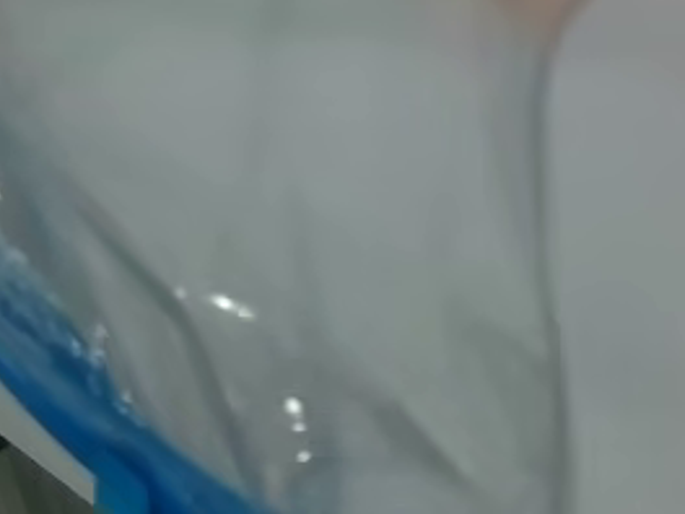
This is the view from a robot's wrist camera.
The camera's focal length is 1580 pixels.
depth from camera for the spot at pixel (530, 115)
8.2 in.
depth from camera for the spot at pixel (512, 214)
8.6 in.
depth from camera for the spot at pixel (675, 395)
8.3 in.
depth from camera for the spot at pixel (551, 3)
7.7 in.
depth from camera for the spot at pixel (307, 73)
9.4 in.
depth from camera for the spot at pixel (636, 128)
7.7 in.
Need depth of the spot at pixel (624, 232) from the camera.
8.1 in.
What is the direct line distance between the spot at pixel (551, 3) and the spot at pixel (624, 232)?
1.2 in.
